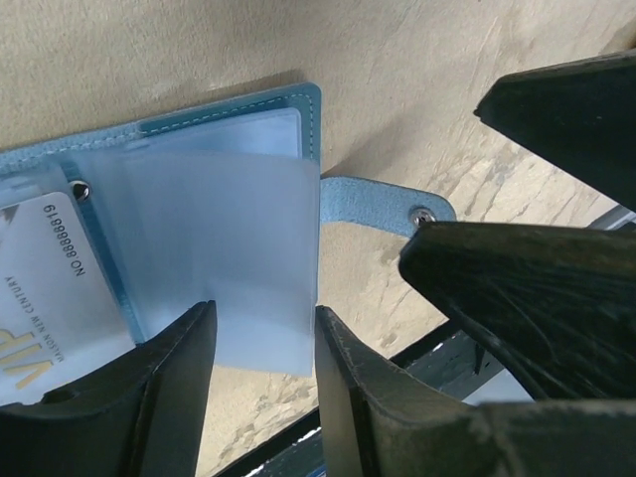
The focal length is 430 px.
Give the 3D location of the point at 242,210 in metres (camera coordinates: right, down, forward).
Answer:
(-0.025, -0.009, 0.138)

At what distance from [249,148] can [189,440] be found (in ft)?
0.277

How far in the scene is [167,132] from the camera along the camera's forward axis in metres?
0.118

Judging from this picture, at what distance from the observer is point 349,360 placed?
0.307 ft

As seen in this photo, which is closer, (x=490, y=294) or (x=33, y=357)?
(x=490, y=294)

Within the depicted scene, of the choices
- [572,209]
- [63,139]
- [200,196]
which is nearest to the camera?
[63,139]

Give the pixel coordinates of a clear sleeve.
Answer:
[228,239]

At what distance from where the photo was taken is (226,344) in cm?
16.9

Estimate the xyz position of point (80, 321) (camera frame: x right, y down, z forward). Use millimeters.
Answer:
(-74, 26, 127)

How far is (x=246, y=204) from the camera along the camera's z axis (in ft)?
0.450

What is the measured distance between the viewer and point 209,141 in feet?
0.407

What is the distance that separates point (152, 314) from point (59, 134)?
2.65 inches

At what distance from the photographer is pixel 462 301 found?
81mm

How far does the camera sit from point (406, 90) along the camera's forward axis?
170mm

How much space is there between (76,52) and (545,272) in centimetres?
11.1

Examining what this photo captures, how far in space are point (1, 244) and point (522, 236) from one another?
0.117 metres

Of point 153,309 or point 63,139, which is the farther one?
point 153,309

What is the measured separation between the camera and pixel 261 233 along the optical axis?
0.473ft
